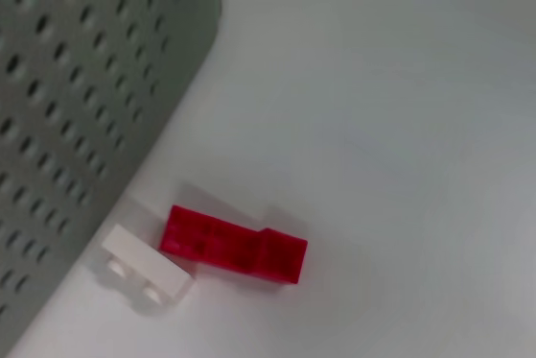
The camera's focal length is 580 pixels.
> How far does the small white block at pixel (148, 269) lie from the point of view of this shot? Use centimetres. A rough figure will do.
19 centimetres
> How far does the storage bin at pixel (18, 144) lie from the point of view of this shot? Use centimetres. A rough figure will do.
13 centimetres
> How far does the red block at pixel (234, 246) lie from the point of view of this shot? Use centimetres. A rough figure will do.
20 centimetres
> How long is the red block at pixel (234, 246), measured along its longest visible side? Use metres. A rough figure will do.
0.05 metres
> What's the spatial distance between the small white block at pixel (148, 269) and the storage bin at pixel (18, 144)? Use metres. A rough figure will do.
0.07 metres
